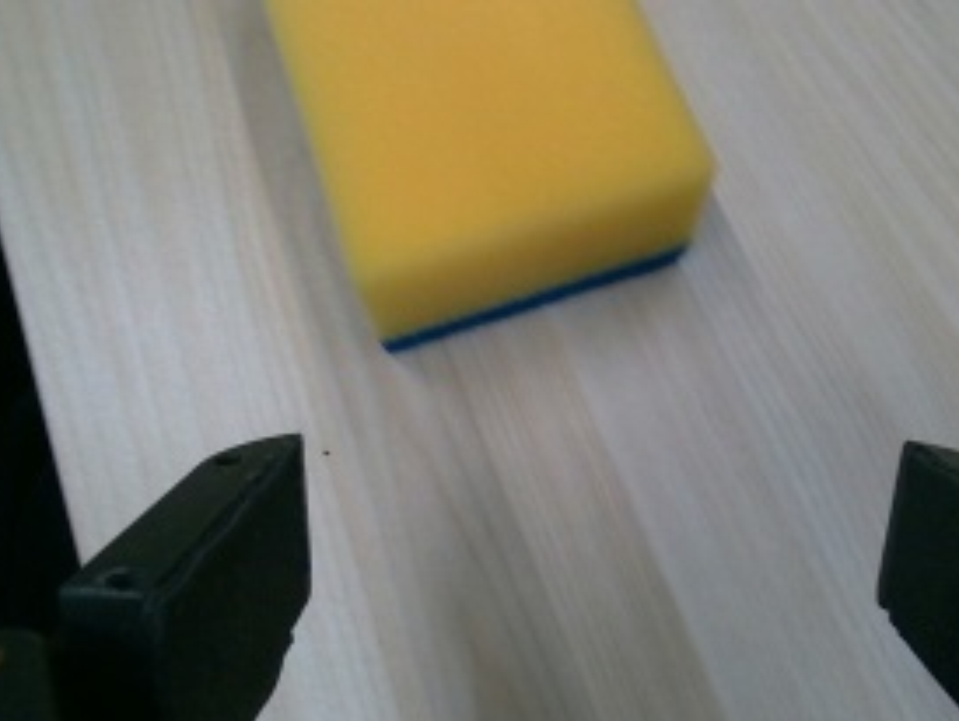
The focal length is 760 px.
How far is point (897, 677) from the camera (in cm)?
14.5
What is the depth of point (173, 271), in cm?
16.9
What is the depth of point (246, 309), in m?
0.17
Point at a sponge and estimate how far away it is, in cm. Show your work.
Location: (512, 159)
Edge pixels: (323, 178), (667, 72)
Size in pixels = √((667 - 323)² + (178 - 72)²) = 360 px
True size ≈ 6.7 cm
Distance from the camera = focal length · true size / size in pixels = 760 · 6.7 / 360 = 14.1 cm
